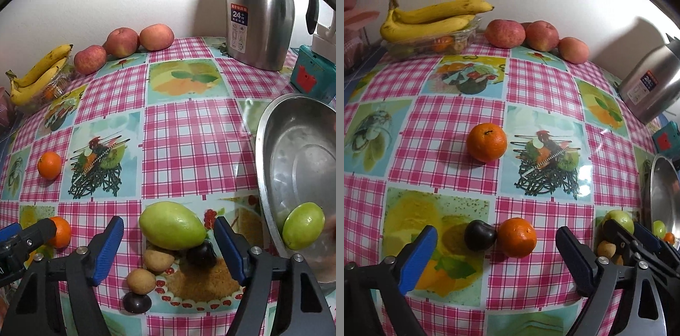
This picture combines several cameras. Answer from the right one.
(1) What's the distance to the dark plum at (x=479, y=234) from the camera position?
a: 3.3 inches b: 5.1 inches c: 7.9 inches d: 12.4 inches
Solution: b
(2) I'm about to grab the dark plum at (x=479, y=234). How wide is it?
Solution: 1.1 inches
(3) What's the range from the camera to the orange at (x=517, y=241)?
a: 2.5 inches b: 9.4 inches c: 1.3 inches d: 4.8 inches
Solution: d
